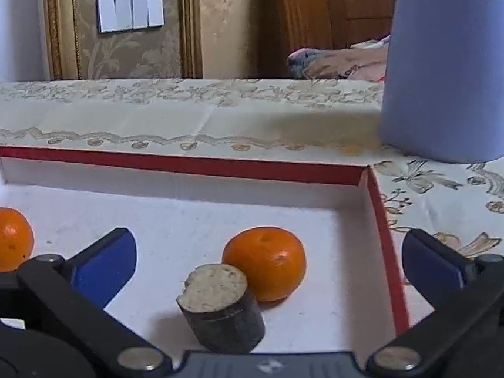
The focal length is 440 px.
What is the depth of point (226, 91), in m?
0.623
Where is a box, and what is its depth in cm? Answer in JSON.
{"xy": [181, 209], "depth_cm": 31.2}
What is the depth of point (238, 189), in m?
0.317
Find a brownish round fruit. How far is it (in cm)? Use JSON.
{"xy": [269, 256], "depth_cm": 21.4}
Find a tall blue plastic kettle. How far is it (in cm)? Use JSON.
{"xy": [459, 78], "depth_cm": 38.3}
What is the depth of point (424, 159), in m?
0.403
